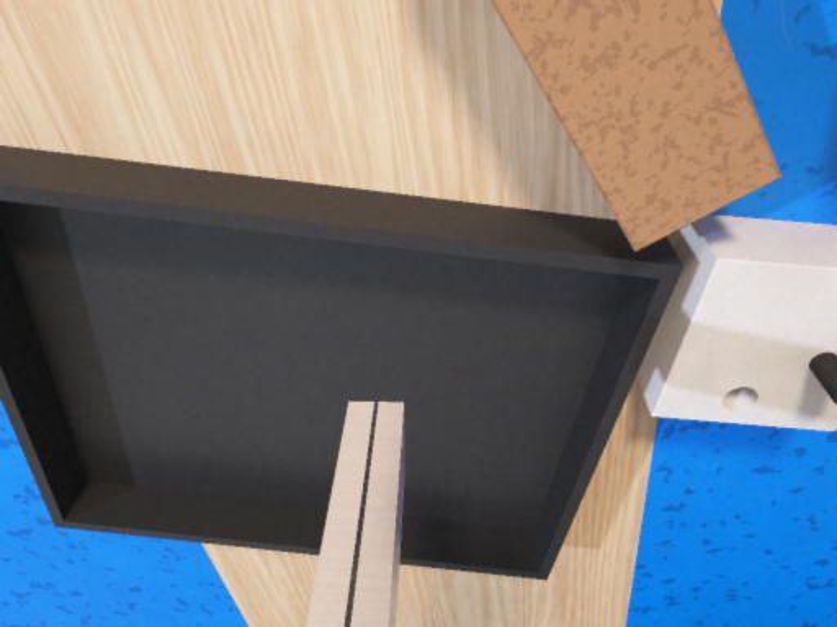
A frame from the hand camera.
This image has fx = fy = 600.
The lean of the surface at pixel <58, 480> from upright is 1 deg.
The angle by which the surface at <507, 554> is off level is 90 deg.
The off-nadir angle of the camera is 36 deg.
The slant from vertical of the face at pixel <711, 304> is 89 deg.
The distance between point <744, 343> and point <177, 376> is 0.198 m.
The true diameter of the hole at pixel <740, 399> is 0.011 m.
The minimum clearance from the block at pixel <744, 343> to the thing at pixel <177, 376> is 0.007 m.
